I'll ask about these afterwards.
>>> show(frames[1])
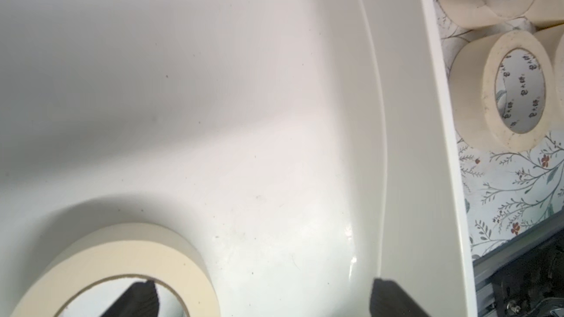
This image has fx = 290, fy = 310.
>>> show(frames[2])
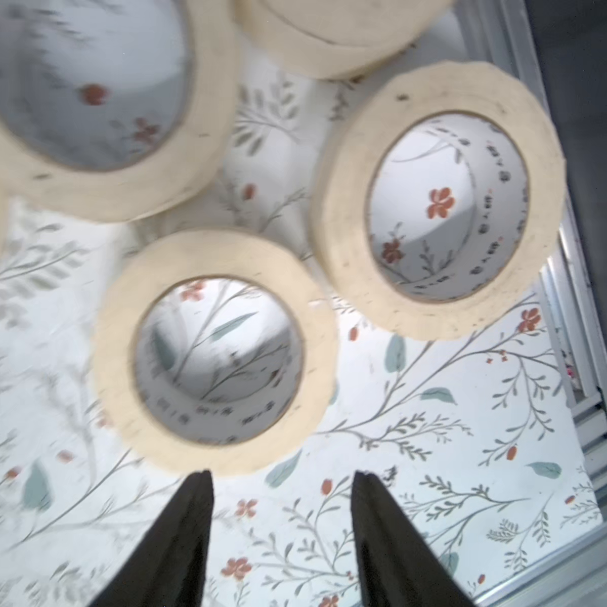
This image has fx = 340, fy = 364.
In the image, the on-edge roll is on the left.
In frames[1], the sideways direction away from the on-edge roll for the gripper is left.
